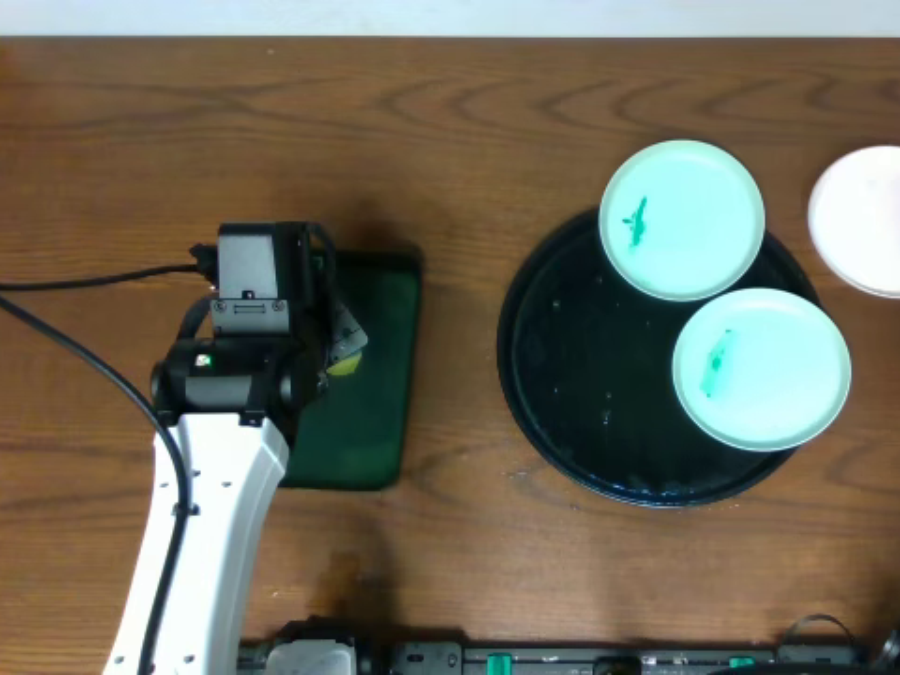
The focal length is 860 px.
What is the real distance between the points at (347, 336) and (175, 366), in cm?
19.2
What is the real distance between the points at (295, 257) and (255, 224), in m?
0.037
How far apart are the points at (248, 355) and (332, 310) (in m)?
0.176
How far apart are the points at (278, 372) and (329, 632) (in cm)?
29.0
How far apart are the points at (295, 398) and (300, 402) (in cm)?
1.2
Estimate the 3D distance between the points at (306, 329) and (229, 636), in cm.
23.2
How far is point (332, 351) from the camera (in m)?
0.690
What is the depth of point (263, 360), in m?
0.508
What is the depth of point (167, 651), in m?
0.417
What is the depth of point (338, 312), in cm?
68.4
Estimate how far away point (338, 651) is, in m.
0.667
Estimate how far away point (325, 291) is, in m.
0.680
